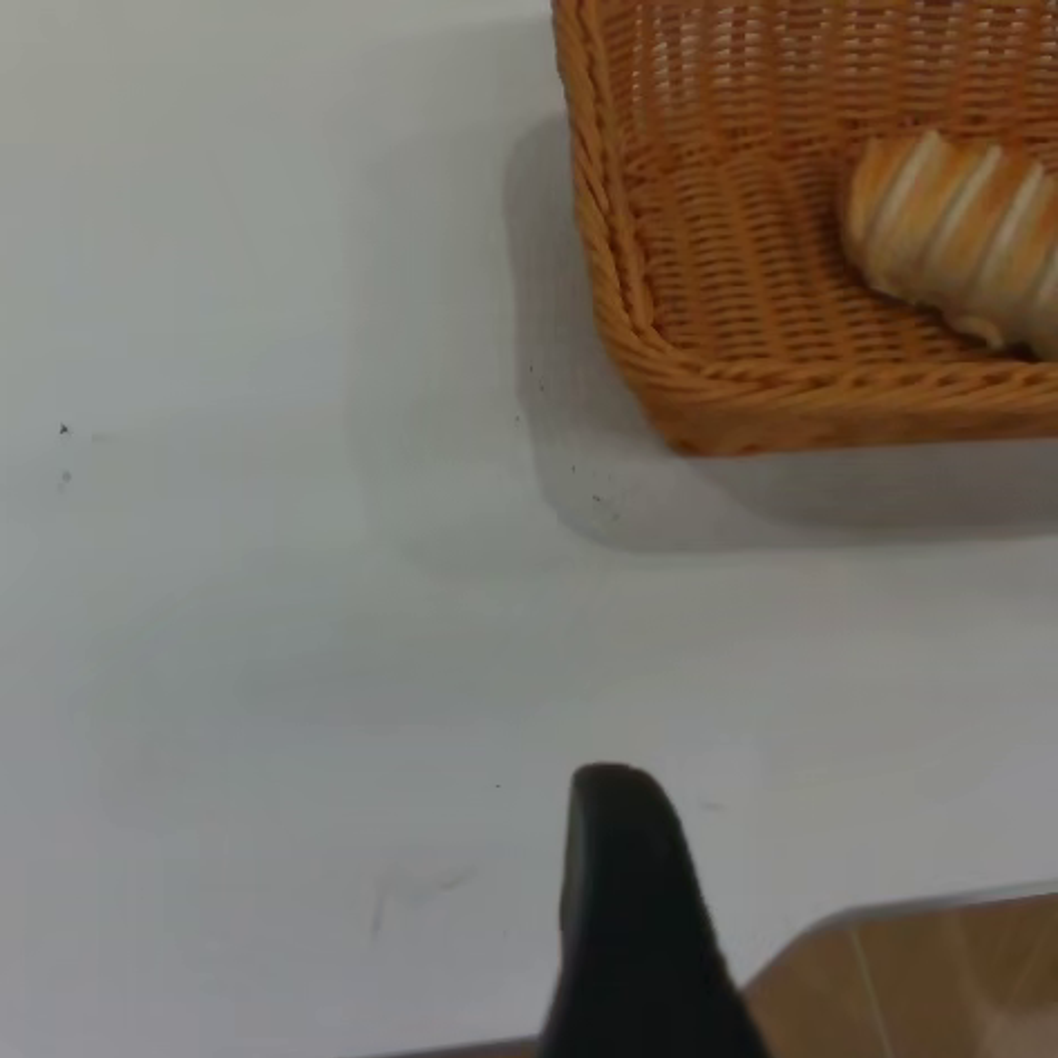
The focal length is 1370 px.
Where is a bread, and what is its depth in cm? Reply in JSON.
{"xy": [947, 224], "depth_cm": 47.2}
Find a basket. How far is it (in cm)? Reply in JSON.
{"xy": [723, 117], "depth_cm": 54.4}
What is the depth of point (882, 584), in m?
0.48
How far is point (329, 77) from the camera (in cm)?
59.3
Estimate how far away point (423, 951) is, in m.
0.42
